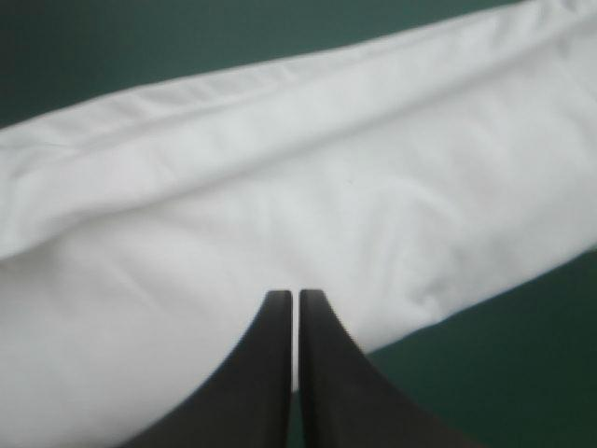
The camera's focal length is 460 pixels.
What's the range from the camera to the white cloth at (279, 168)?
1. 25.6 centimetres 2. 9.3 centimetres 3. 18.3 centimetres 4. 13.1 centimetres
1. 25.6 centimetres
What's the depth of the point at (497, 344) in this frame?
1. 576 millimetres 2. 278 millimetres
2. 278 millimetres
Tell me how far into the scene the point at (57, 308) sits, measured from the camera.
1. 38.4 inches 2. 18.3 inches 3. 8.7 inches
3. 8.7 inches
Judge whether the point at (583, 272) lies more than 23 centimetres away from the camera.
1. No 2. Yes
2. Yes
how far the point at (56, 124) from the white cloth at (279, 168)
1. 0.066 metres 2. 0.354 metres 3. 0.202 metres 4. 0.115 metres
4. 0.115 metres
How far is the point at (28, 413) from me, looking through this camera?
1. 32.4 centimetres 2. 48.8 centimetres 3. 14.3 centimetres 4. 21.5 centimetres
4. 21.5 centimetres
